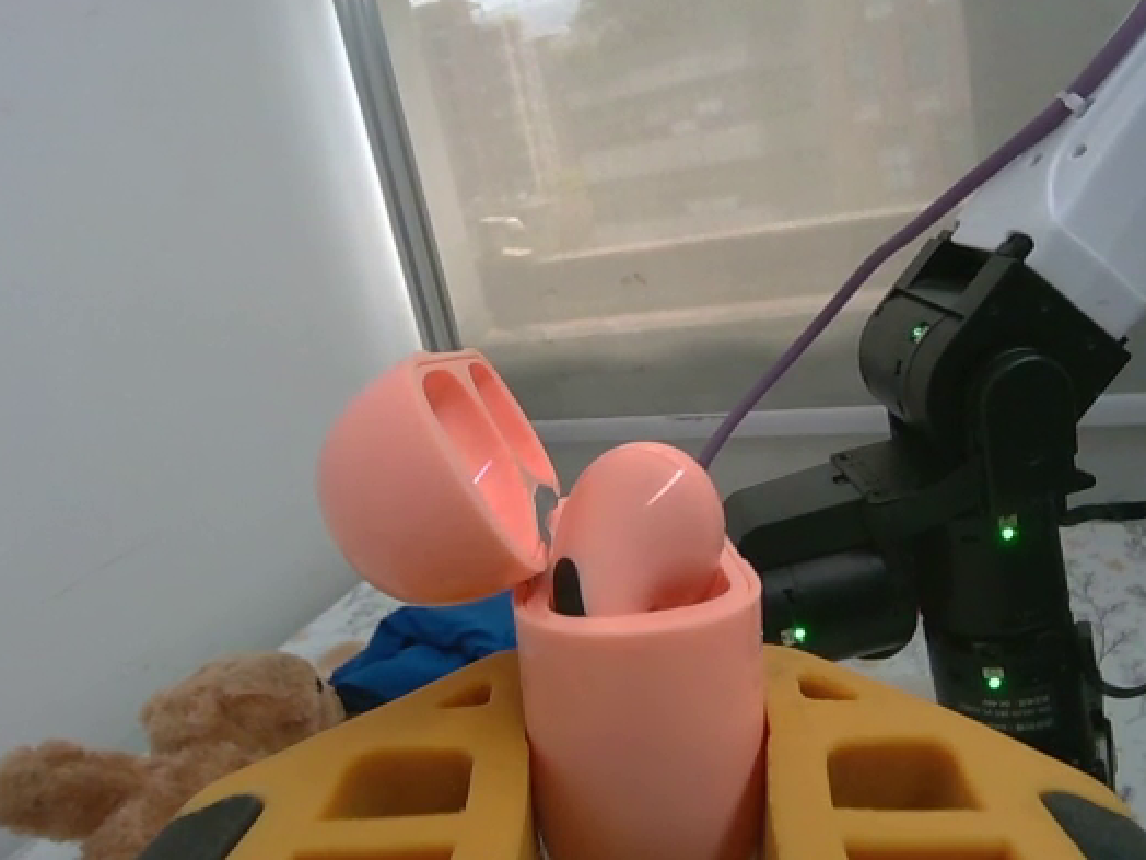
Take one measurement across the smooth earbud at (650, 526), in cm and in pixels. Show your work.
Real span ≈ 1.5 cm
Edge pixels: (554, 535), (722, 520)
Span in pixels = sqrt((722 - 554)^2 + (535 - 520)^2) = 169 px
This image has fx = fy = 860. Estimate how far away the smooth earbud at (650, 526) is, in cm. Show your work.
Depth = focal length * real span / span in pixels = 860 * 1.5 / 169 = 7.6 cm
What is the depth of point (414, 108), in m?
0.922
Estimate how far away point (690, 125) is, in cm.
82.9
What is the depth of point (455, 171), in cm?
93.5
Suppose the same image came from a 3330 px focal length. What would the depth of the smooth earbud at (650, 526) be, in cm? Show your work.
Depth = focal length * real span / span in pixels = 3330 * 1.5 / 169 = 29.6 cm
